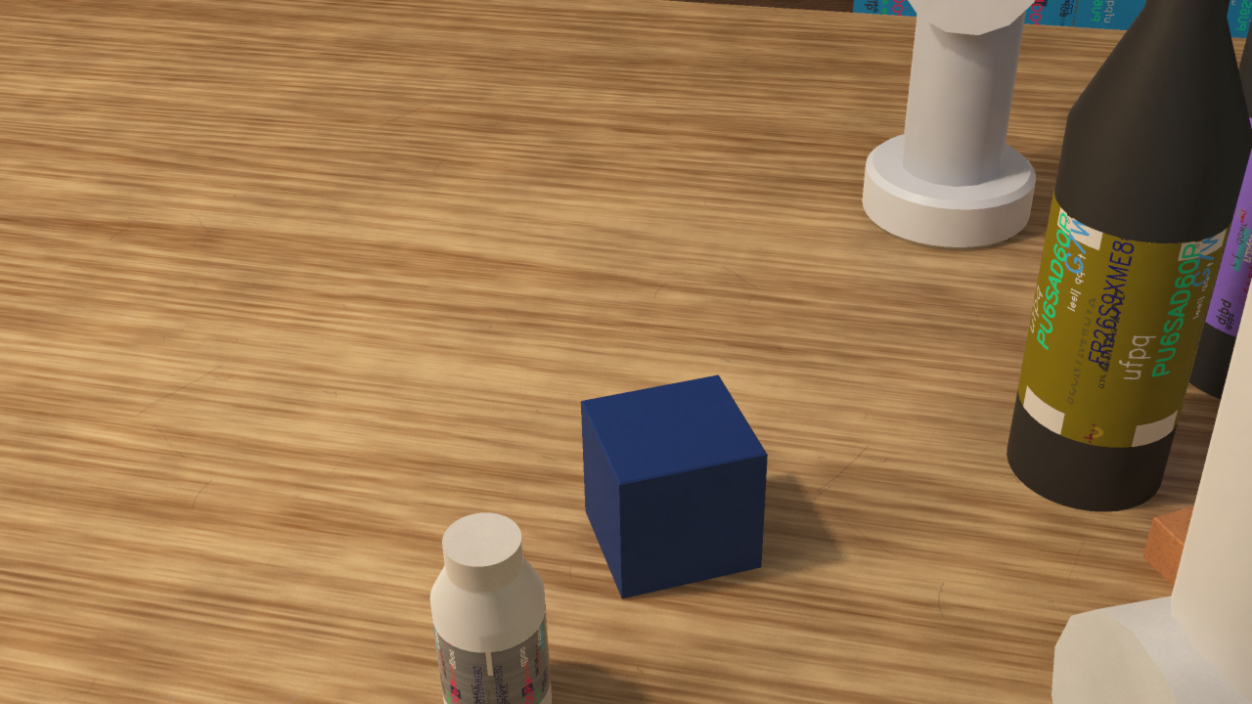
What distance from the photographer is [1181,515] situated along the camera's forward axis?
24.55 inches

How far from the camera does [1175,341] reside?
610mm

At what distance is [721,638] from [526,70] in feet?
2.08

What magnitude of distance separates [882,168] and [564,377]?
27.1 centimetres

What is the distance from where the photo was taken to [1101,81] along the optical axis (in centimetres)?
57.7

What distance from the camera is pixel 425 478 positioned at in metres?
0.69

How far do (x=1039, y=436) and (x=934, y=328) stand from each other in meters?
0.15

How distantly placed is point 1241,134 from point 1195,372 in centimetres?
21.2

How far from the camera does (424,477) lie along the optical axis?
0.69 m

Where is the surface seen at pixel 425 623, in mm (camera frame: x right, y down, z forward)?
(-89, 121, 610)

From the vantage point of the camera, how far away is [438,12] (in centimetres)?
122.5

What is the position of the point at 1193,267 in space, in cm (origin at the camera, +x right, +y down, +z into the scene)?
(24.4, -3.6, 58.8)

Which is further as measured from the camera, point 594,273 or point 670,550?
point 594,273

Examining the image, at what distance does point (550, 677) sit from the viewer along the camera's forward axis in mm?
562

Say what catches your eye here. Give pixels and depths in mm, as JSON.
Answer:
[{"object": "box", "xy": [673, 485], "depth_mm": 591}]

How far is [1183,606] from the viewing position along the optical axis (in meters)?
0.37

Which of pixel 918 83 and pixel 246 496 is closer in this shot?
pixel 246 496

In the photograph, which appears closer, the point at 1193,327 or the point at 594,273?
the point at 1193,327
